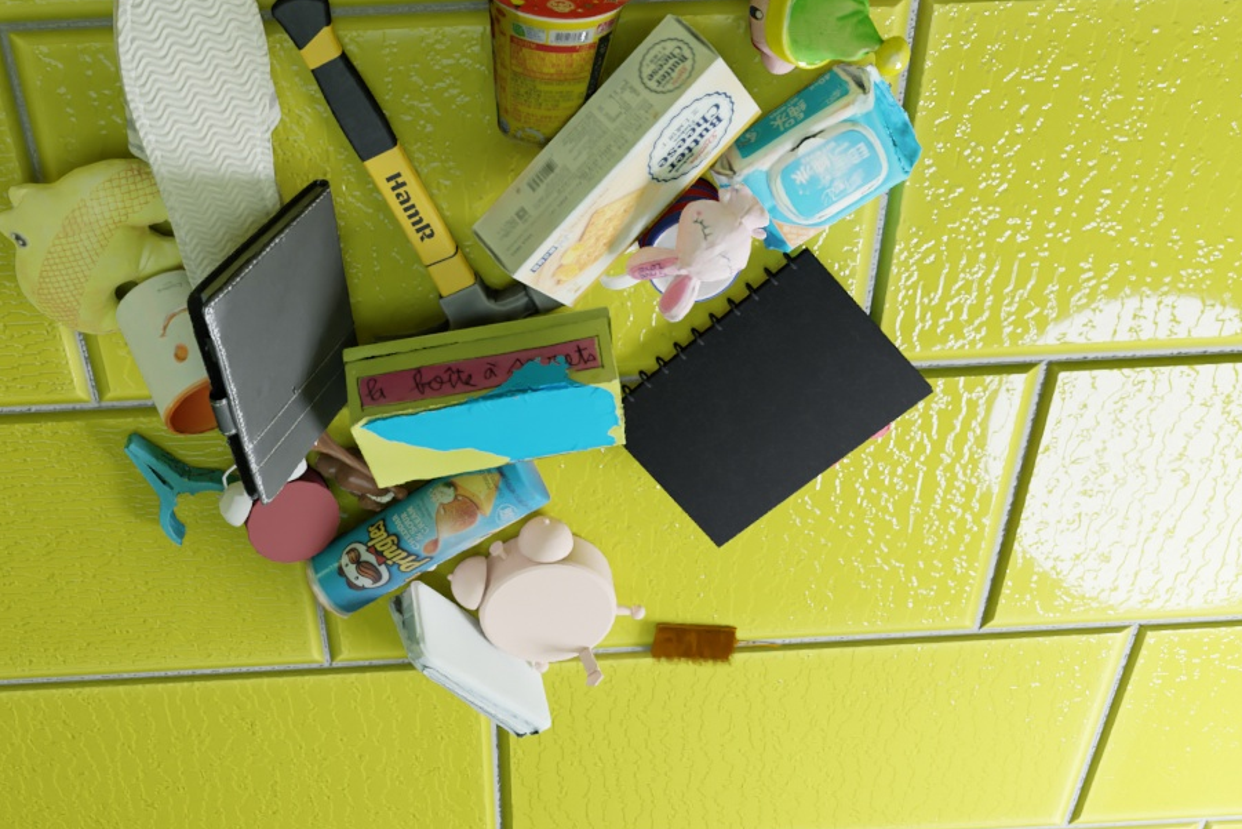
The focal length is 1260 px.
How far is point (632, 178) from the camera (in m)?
0.892
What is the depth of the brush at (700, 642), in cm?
128.7
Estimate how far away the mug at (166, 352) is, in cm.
99.8
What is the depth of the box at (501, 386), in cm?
104.6
